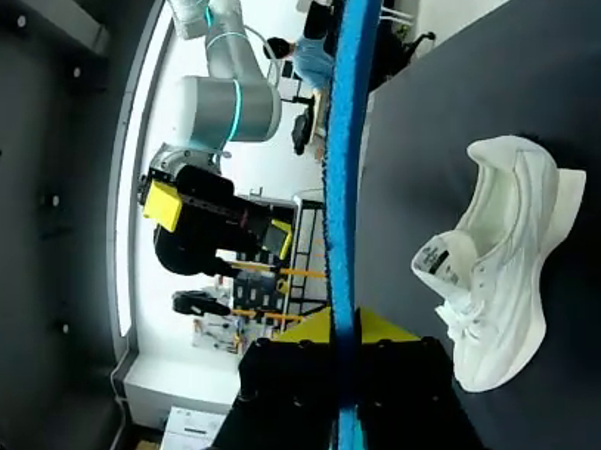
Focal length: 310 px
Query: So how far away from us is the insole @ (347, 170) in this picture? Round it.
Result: It's about 3 inches away.
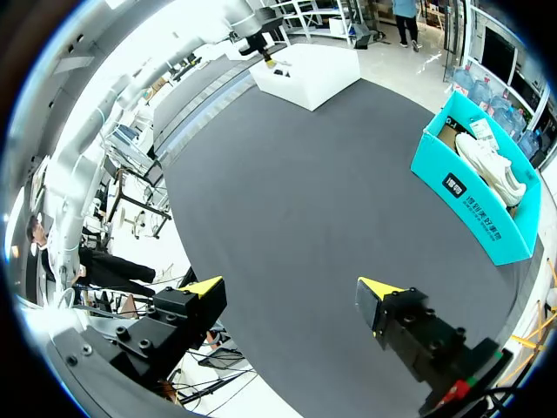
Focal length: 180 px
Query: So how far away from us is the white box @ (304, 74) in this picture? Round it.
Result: It's about 18 inches away.
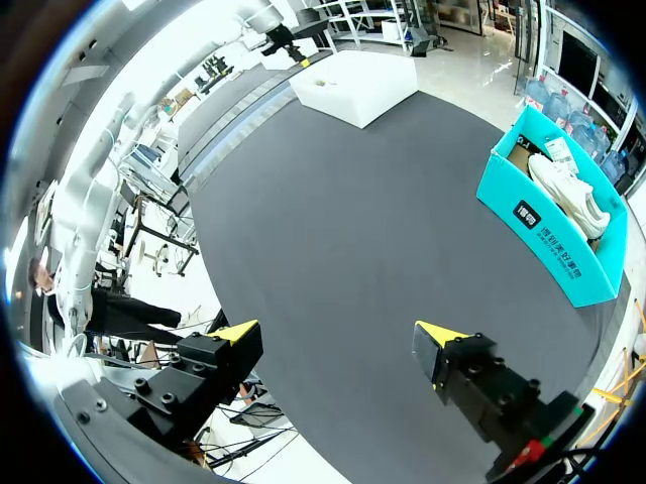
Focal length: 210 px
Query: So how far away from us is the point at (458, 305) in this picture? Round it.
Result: It's about 14 inches away.
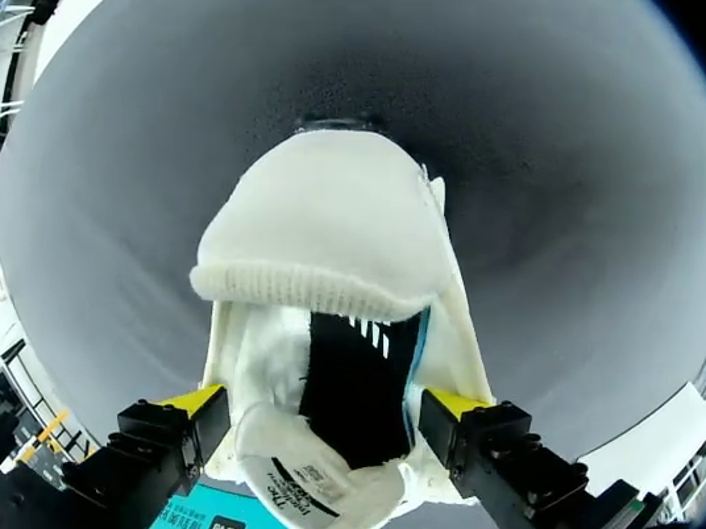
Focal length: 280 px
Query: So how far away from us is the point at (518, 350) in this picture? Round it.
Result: It's about 7 inches away.
